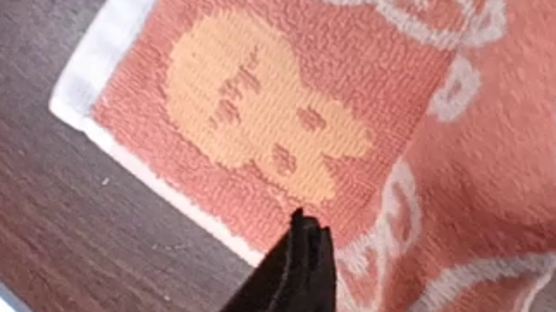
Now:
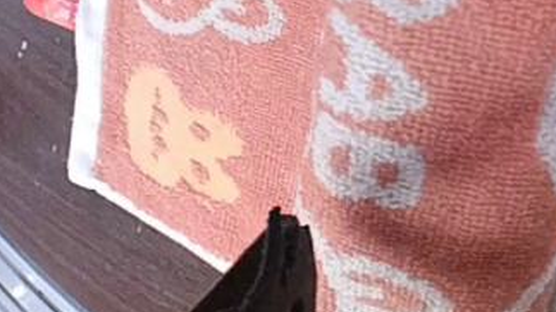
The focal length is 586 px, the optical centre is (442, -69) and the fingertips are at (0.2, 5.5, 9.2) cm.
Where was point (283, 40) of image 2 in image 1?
[472, 55]
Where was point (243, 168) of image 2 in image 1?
[359, 171]
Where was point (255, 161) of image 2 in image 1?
[377, 167]
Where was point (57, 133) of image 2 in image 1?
[4, 23]
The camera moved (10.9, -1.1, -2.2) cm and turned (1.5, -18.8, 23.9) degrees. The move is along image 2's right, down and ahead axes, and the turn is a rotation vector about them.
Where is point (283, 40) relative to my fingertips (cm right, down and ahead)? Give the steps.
Match in image 1: (472, 55)
Lens distortion: small
With the camera's turn undone = (472, 55) rotated by (-1.5, 18.8, -23.9) degrees = (728, 15)
Shift in x = 728 − 283 = 445 px
Pixels from centre = 728 − 442 = 286 px
Depth = (focal length × move right − pixels from centre × move ahead) / shift = (586 × 10.9 − 286 × (-2.2)) / 445 = (6387.4 − (-629.2)) / 445 = 7016.6 / 445 = 15.8 cm
Right of the camera ≈ -4.5 cm
Down from the camera ≈ 3.1 cm
Offset = (right, down, depth) − fingertips = (-4.5, 3.1, 15.8) − (0.2, 5.5, 9.2) = (-4.7, -2.4, 6.6) cm
Between the fingers? no
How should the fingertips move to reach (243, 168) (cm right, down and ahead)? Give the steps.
Match in image 1: (359, 171)
Lens distortion: noticeable, but triangulation still works here
With the camera's turn undone = (359, 171) rotated by (-1.5, 18.8, -23.9) degrees = (662, 171)
Shift in x = 662 − 243 = 419 px
Pixels from centre = 662 − 442 = 220 px
Depth = (focal length × move right − pixels from centre × move ahead) / shift = (586 × 10.9 − 220 × (-2.2)) / 419 = (6387.4 − (-484)) / 419 = 6871.4 / 419 = 16.4 cm
Right of the camera ≈ -6.2 cm
Down from the camera ≈ 7.3 cm
Offset = (right, down, depth) − fingertips = (-6.2, 7.3, 16.4) − (0.2, 5.5, 9.2) = (-6.4, 1.8, 7.2) cm
Between the fingers? no
